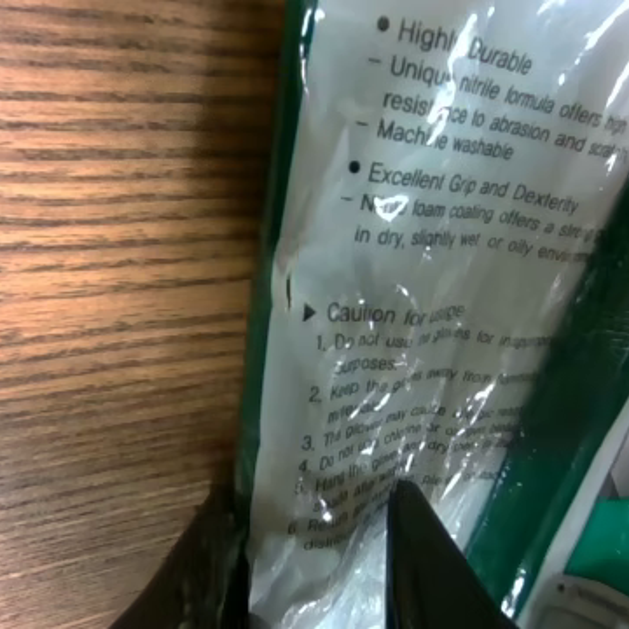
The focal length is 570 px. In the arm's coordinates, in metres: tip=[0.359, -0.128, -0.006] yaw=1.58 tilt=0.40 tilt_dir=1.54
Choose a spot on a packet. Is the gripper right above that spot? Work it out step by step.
Packet: at (469, 105)
Spot straight below the gripper: (322, 516)
Error right in the image ≈ 0.021 m
Error up in the image ≈ 0.065 m
Image right, in the arm's axes = (cos(yaw), sin(yaw)) = (cos(1.58), sin(1.58)) = (-0.009, 1.000)
Image up, in the arm's axes = (-sin(yaw), cos(yaw)) = (-1.000, -0.009)
Move = error right × image right + error up × image up = 0.021 × (-0.009, 1.000) + 0.065 × (-1.000, -0.009) = (-0.065, 0.020) m
New position = tip + move = (0.359, -0.128) + (-0.065, 0.020) = (0.294, -0.108) m
Distance to move = √((-0.065)² + 0.020²) = 0.068 m
Lined up (within 0.02 m)? 0.068 ≥ 0.02, so no
